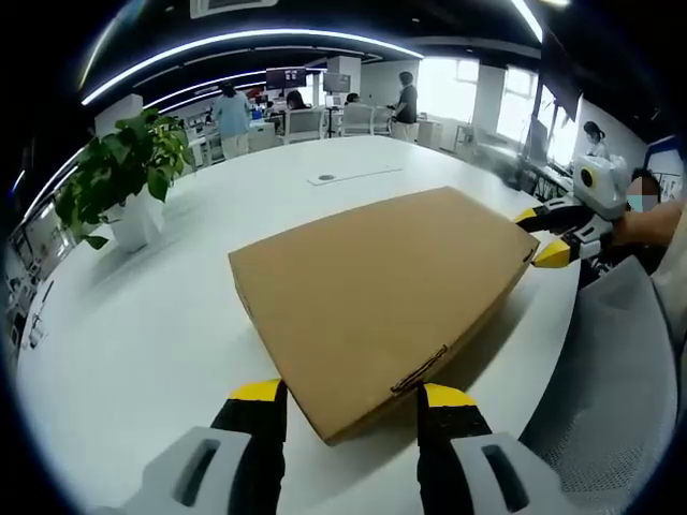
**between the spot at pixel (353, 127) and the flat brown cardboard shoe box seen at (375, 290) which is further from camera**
The spot at pixel (353, 127).

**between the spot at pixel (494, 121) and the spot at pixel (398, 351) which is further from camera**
The spot at pixel (494, 121).

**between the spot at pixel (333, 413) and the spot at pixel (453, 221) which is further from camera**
The spot at pixel (453, 221).

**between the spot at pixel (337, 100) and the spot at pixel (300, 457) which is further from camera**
The spot at pixel (337, 100).

